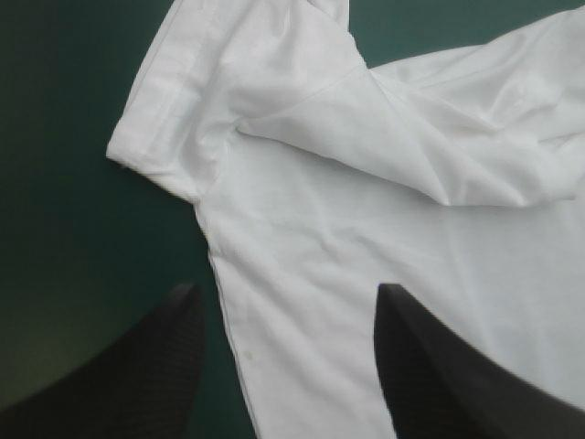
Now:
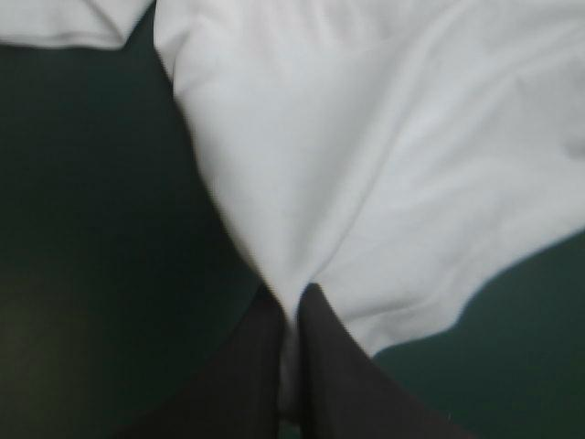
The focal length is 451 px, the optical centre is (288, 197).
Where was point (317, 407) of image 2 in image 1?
on the gripper
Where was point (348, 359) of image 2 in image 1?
on the gripper
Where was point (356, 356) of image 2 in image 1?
on the gripper
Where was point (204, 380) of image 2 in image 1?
on the gripper
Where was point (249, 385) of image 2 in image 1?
on the gripper
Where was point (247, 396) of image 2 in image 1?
on the gripper
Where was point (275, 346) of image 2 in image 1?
on the gripper
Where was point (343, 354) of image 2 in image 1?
on the gripper
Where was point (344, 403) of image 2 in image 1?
on the gripper
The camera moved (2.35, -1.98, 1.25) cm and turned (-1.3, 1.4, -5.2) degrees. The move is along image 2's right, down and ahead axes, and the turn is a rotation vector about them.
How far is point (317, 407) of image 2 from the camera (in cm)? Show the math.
Same point in image 1: it moves with the camera, so can't triangulate
Depth by eye ≈ 6.6 cm
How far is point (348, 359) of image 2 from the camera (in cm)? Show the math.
Same point in image 1: it moves with the camera, so can't triangulate
Depth by eye ≈ 8.0 cm
